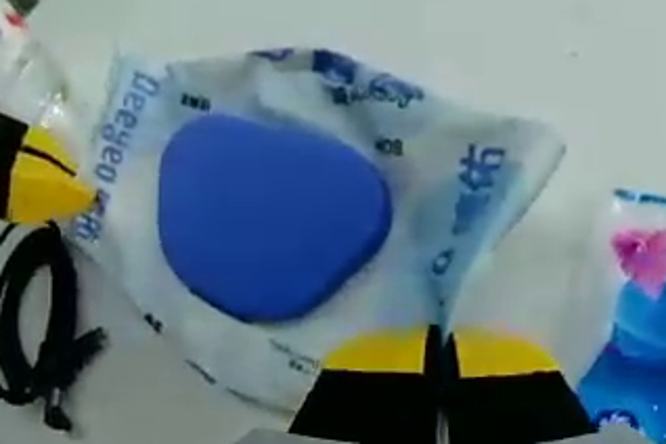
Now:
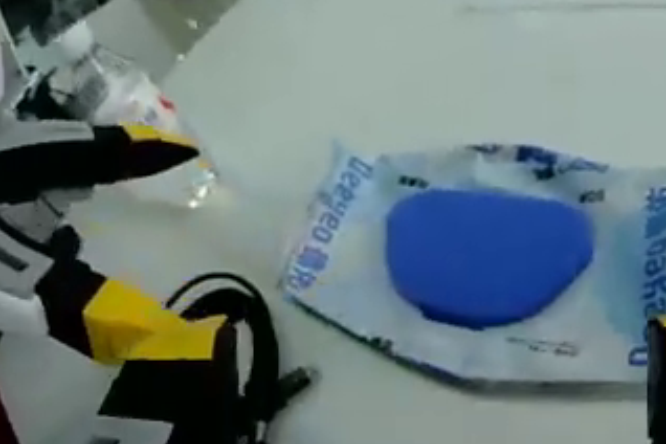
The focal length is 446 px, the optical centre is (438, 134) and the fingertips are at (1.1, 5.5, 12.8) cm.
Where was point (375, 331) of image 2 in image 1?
[148, 306]
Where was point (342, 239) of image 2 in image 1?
[126, 179]
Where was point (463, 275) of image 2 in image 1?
[232, 243]
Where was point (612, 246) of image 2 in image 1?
[409, 232]
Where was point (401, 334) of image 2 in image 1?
[168, 313]
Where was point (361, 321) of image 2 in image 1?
[136, 289]
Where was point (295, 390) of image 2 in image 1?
[90, 353]
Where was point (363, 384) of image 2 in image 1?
[140, 360]
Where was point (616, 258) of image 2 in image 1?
[411, 253]
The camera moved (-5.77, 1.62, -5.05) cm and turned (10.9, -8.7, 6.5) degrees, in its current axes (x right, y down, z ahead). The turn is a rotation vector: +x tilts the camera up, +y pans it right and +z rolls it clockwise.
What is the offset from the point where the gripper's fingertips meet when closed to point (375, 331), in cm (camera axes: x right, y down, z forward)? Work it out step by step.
Match in image 1: (148, 306)
Lens distortion: too large to triangulate
Depth ≈ 19.3 cm
Right of the camera ≈ -3.0 cm
Down from the camera ≈ 9.3 cm
Offset = (right, down, depth) − fingertips = (-3.0, 9.3, 19.3) − (1.1, 5.5, 12.8) = (-4.1, 3.8, 6.5) cm
Between the fingers? no
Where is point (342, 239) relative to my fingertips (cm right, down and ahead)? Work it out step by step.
Match in image 1: (126, 179)
Lens distortion: too large to triangulate
Depth ≈ 24.5 cm
Right of the camera ≈ -5.5 cm
Down from the camera ≈ 6.0 cm
Offset = (right, down, depth) − fingertips = (-5.5, 6.0, 24.5) − (1.1, 5.5, 12.8) = (-6.6, 0.5, 11.7) cm
Between the fingers? no
